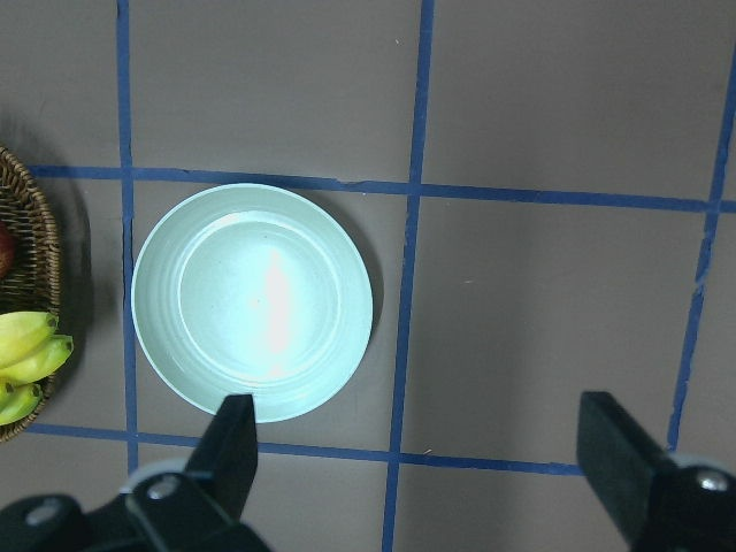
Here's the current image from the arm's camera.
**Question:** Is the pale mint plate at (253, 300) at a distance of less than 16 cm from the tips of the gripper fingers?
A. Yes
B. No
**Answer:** B.

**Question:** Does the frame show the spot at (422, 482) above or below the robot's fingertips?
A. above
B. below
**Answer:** B.

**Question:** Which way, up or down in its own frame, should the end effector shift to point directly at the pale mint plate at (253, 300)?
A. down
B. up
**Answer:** A.

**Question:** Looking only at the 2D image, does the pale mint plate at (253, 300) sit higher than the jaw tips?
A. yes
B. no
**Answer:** A.

